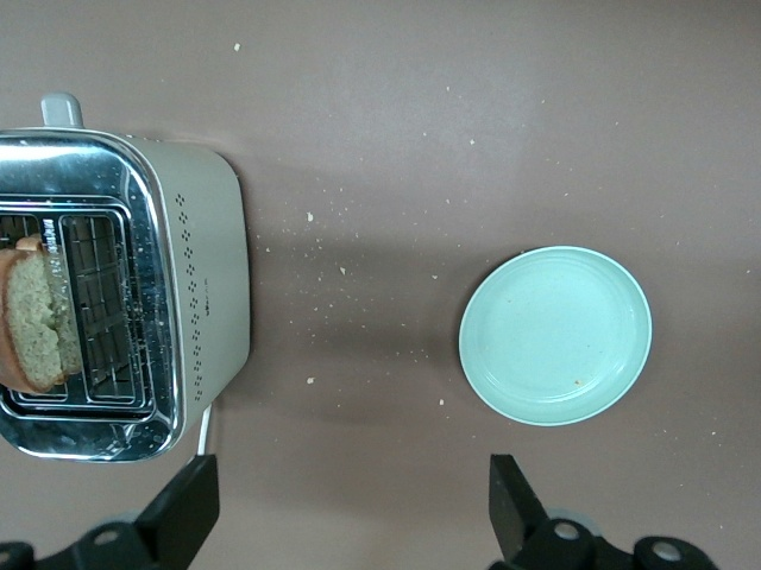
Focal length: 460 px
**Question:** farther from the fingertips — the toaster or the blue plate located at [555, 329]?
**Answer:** blue plate

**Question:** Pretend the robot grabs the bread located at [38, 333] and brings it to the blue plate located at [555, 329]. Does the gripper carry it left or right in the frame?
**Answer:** right

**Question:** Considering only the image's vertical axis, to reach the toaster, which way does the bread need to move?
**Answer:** up

